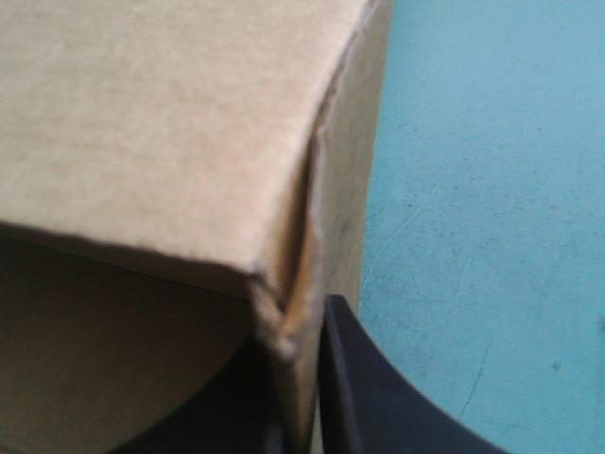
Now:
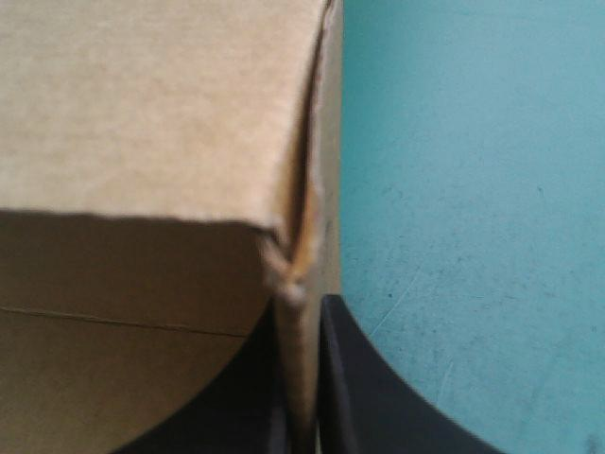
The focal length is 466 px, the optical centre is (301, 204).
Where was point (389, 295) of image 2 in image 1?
[409, 205]
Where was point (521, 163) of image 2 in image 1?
[521, 110]
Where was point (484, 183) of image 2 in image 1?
[490, 123]
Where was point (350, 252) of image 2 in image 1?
[370, 171]
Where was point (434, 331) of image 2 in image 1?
[452, 233]
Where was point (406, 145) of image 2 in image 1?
[418, 92]
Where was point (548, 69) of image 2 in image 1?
[539, 45]
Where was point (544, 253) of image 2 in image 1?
[547, 176]
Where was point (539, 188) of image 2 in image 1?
[538, 129]
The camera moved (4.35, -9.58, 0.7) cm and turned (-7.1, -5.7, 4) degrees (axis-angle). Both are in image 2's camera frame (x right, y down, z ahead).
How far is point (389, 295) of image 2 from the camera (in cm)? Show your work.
In image 1: (409, 205)
Lens distortion: small
With the camera's turn undone = (409, 205) rotated by (7.1, 5.7, -4) degrees = (458, 137)
Parallax in y = 137 - 295 = -158 px
Pixels from centre = 137 - 204 = -67 px
Depth = (focal length × move down - pixels from centre × move ahead) / parallax = (466 × (-9.58) - (-67) × 0.7) / (-158) = (-4464.28 - (-46.9)) / (-158) = -4417.38 / (-158) = 28.0 cm
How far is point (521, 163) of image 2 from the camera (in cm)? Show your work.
In image 1: (521, 110)
Lens distortion: small
With the camera's turn undone = (521, 110) rotated by (7.1, 5.7, -4) degrees = (580, 22)
Parallax in y = 22 - 163 = -141 px
Pixels from centre = 22 - 204 = -182 px
Depth = (focal length × move down - pixels from centre × move ahead) / parallax = (466 × (-9.58) - (-182) × 0.7) / (-141) = (-4464.28 - (-127.4)) / (-141) = -4336.88 / (-141) = 30.8 cm
